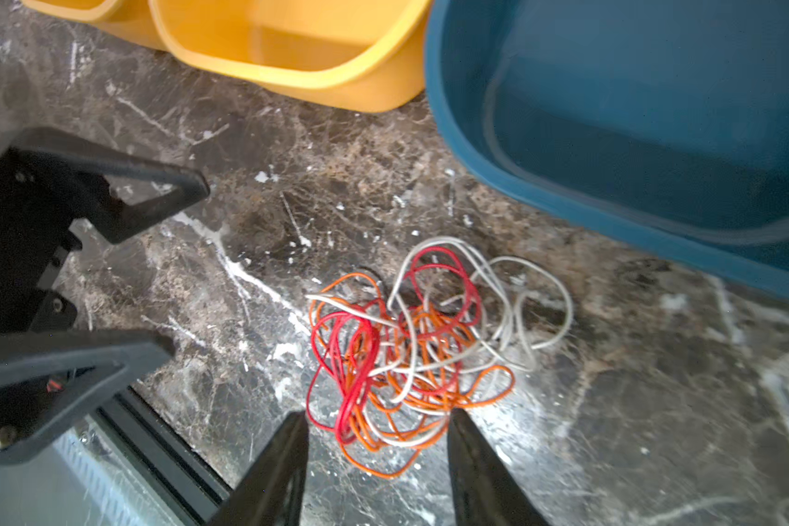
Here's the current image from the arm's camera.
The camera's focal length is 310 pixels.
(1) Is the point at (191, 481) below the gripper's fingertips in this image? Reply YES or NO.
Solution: YES.
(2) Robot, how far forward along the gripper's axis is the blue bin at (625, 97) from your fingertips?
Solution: 0.085 metres.
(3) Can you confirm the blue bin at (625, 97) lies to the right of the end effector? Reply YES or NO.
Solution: YES.
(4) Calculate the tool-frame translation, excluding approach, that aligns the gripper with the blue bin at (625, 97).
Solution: 0.109 metres to the right, 0.082 metres up.
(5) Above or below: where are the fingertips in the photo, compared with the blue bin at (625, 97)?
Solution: Below.
